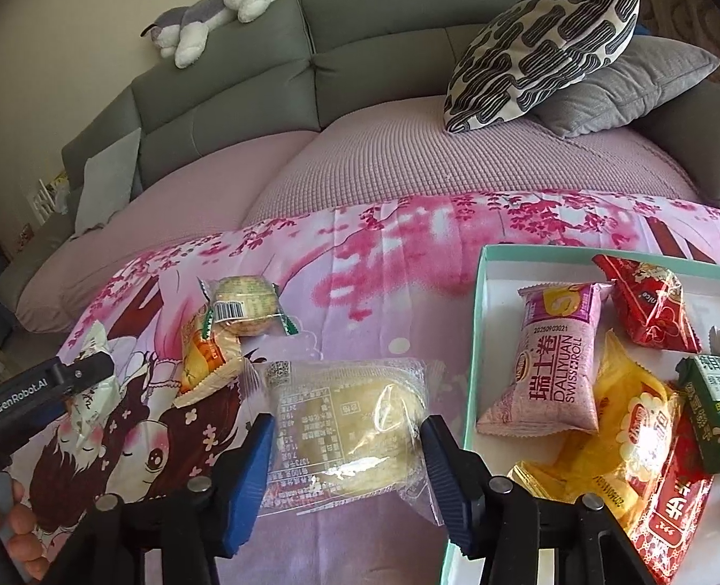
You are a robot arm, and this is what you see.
The range from the camera to the cake at pixel (346, 428) is 99mm.
Behind the smooth printed cloth at pixel (383, 257), at a greater camera distance, sits the spot at (383, 56), by 438mm.
Of the spot at (309, 573) and the spot at (89, 281), the one with the larger depth is the spot at (89, 281).
